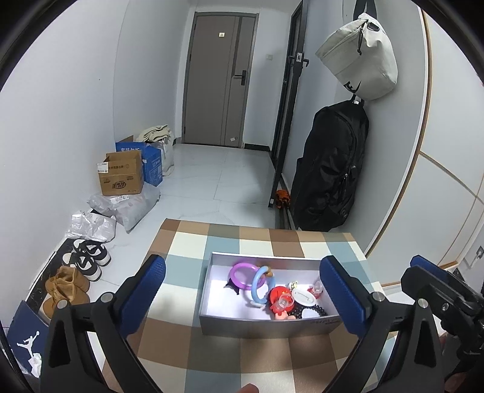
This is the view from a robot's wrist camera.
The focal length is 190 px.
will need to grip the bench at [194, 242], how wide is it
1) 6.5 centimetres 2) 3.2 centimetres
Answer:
1
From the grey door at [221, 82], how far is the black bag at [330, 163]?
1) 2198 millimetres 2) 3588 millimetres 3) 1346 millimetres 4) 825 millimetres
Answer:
1
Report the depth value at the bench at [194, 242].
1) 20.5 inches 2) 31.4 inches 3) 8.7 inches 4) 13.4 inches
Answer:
4
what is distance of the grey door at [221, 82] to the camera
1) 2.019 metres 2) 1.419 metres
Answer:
1
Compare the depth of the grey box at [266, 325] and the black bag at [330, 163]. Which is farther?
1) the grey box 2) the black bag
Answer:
2
